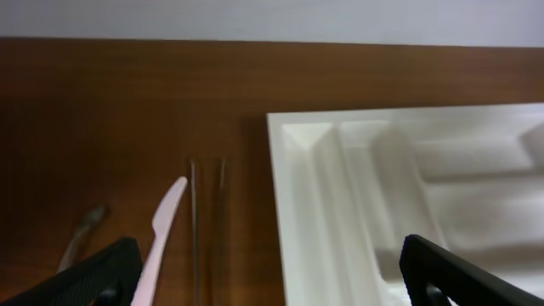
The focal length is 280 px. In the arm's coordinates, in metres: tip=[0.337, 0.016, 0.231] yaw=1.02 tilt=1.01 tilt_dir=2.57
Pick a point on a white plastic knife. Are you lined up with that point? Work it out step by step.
White plastic knife: at (148, 291)
Where the gripper would land if it went straight down: (262, 301)
Error right in the image ~ -0.121 m
Error up in the image ~ 0.006 m
Image right, in the arm's axes = (cos(yaw), sin(yaw)) = (cos(1.02), sin(1.02)) = (0.523, 0.852)
Image up, in the arm's axes = (-sin(yaw), cos(yaw)) = (-0.852, 0.523)
Move = error right * image right + error up * image up = -0.121 * (0.523, 0.852) + 0.006 * (-0.852, 0.523) = (-0.068, -0.100) m
Target = tip + move = (0.337, 0.016) + (-0.068, -0.100) = (0.269, -0.084) m
Length of the move = sqrt((-0.068)**2 + (-0.100)**2) = 0.121 m
Lined up (within 0.02 m)? 0.121 >= 0.02, so no
